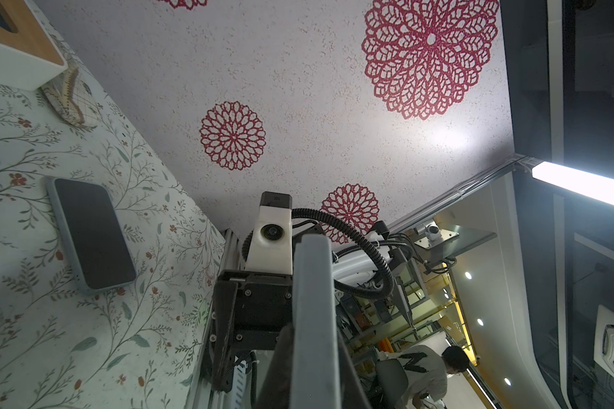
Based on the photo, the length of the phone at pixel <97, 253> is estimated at 6 inches.
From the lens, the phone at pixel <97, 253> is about 12 inches away.
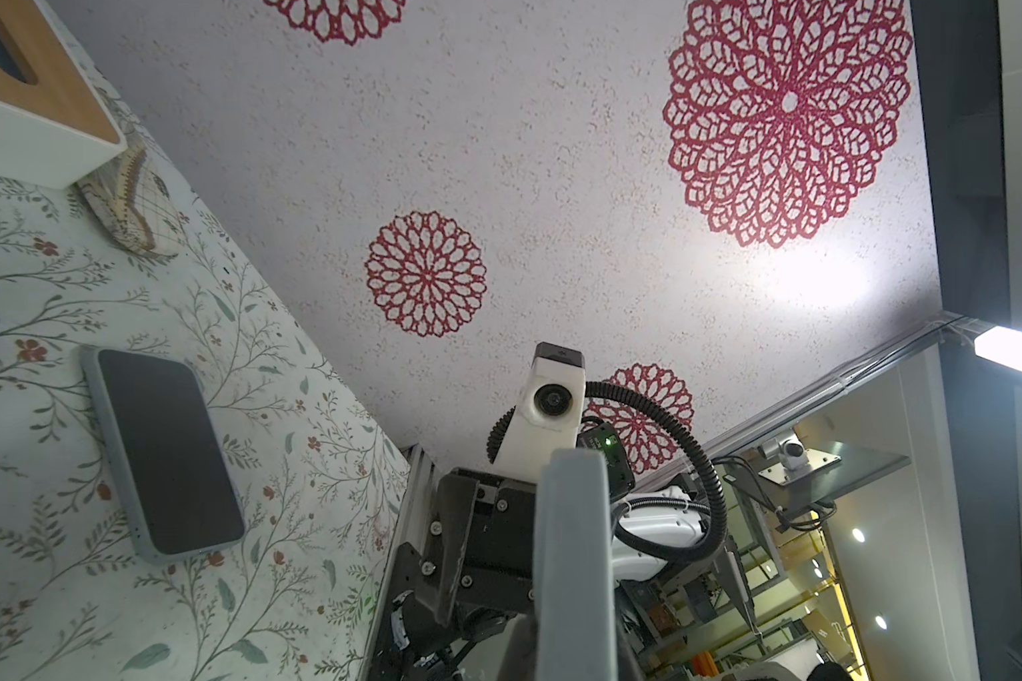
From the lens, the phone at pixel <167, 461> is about 12 inches away.
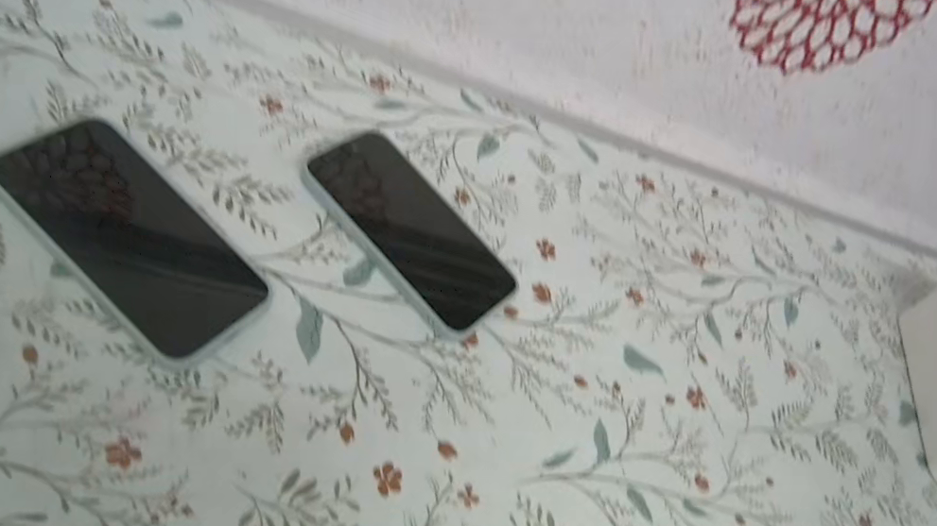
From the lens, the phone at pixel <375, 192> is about 16 inches away.
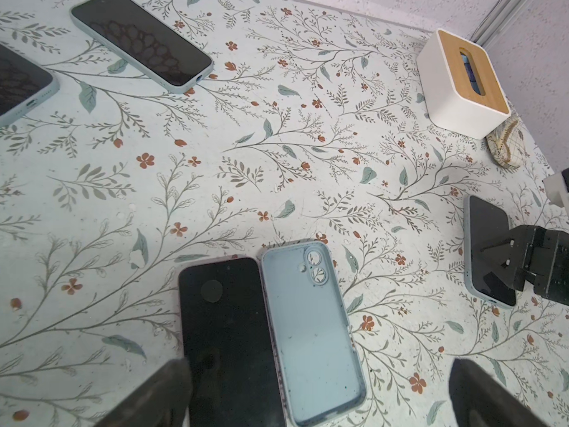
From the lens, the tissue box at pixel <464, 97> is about 18 inches away.
